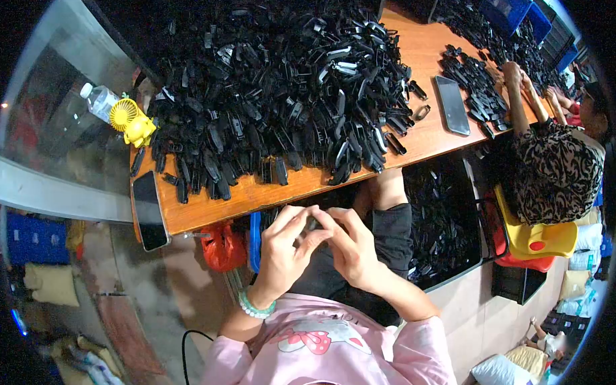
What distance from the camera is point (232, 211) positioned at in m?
0.354

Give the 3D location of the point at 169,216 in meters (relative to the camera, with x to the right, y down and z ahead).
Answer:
(-0.285, 0.051, 0.352)

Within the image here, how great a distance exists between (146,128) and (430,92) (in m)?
0.652

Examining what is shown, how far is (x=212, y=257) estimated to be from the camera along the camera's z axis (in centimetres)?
78.3

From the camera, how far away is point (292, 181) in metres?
0.360

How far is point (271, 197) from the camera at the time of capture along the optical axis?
1.167ft

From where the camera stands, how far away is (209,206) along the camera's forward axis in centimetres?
35.6

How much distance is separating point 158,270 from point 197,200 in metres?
0.898

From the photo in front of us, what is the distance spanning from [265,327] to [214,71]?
0.531 meters

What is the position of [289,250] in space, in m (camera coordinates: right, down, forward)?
(-0.022, 0.068, 0.236)

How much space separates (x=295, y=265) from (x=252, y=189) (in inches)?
6.84

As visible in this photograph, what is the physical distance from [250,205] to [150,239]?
1.021 ft

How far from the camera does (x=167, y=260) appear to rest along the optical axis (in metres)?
0.881

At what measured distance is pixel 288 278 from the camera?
0.237 meters

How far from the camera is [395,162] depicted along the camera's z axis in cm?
35.8

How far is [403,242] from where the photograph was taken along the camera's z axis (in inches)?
16.59

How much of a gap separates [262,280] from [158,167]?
331mm

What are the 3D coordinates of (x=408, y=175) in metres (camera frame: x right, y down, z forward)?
(0.405, -0.067, 0.754)
